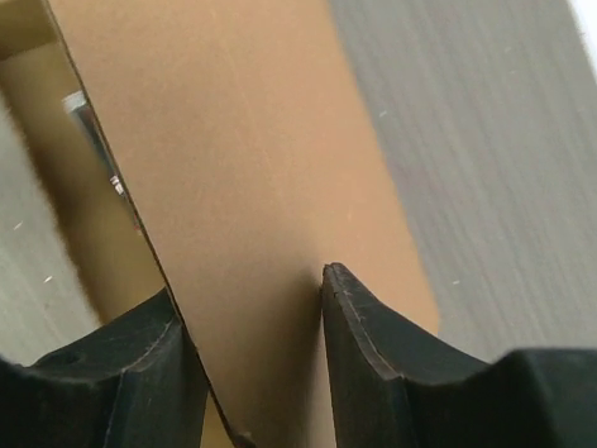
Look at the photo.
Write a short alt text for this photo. A black robot gripper holds a brown cardboard panel over a wood-grain surface.
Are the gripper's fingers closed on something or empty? Closed on something
So how far away from us is the raised lid panel at (214,122) in this picture? I need it in centimeters. Approximately 12.5cm.
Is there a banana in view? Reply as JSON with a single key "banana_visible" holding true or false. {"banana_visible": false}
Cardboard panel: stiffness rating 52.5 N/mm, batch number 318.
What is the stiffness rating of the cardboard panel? 52.5 N/mm
